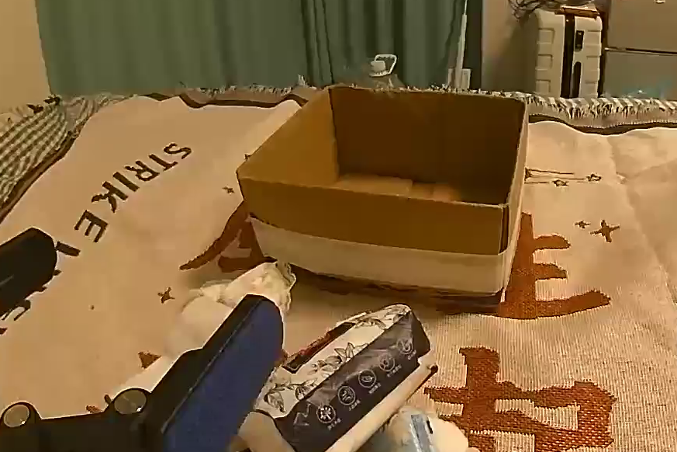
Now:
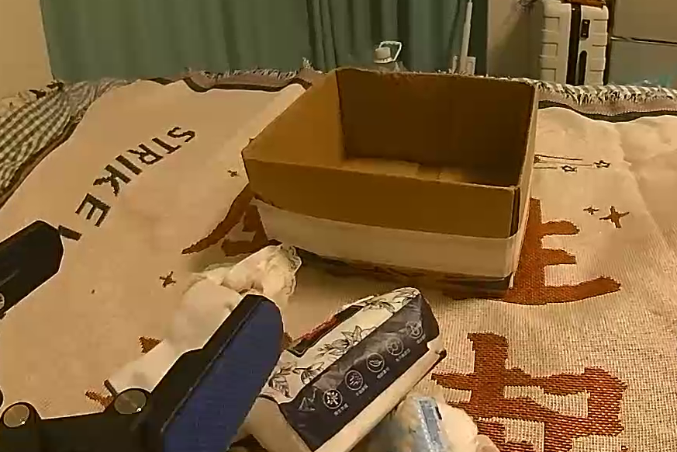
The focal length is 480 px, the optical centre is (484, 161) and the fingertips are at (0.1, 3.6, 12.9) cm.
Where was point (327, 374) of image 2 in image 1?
[321, 390]
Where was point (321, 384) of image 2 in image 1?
[314, 400]
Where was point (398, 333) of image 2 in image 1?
[390, 349]
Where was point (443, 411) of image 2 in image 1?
[434, 425]
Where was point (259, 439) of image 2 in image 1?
out of view
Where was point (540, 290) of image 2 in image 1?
[530, 304]
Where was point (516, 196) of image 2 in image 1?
[505, 213]
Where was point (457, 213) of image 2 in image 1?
[448, 231]
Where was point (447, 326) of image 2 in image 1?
[439, 341]
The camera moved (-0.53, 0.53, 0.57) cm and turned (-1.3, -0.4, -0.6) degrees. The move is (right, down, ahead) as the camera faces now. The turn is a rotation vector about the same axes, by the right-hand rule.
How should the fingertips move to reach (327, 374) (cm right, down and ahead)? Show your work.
Match in image 1: (321, 390)
Lens distortion: too large to triangulate
Estimated depth: about 20.5 cm
Right of the camera: about -7.5 cm
Down from the camera: about 10.2 cm
From the fingertips = (right, down, depth) - fingertips = (-7.5, 10.2, 20.5) - (0.1, 3.6, 12.9) = (-7.6, 6.6, 7.6) cm
Would closing now pinch that exact spot? no
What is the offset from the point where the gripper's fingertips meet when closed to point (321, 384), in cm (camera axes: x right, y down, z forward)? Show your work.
Match in image 1: (314, 400)
Lens distortion: too large to triangulate
Estimated depth: about 20.0 cm
Right of the camera: about -7.7 cm
Down from the camera: about 10.6 cm
From the fingertips = (right, down, depth) - fingertips = (-7.7, 10.6, 20.0) - (0.1, 3.6, 12.9) = (-7.8, 7.0, 7.1) cm
Would closing now pinch that exact spot? no
